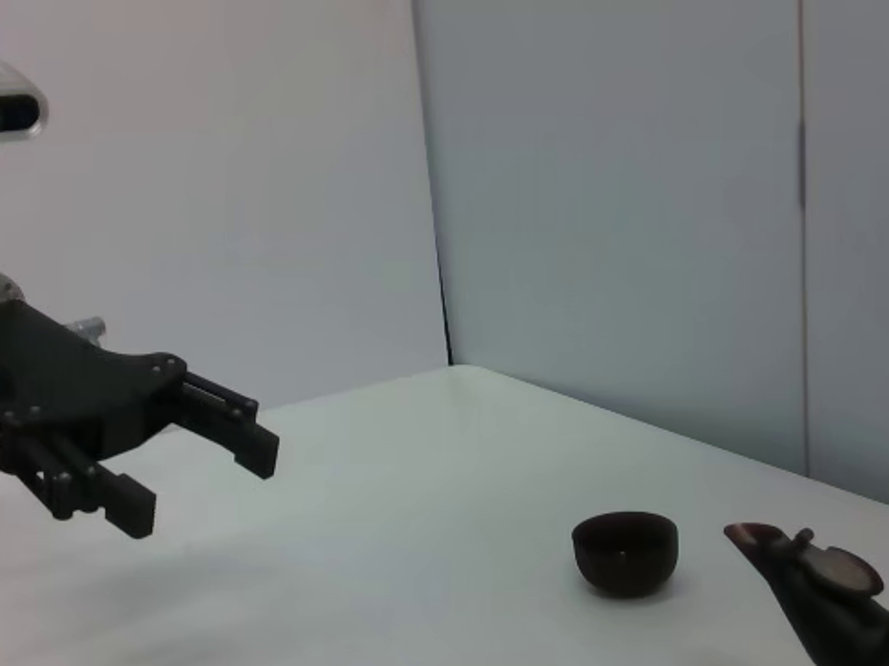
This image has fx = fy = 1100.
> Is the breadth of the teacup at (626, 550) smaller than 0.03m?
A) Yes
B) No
B) No
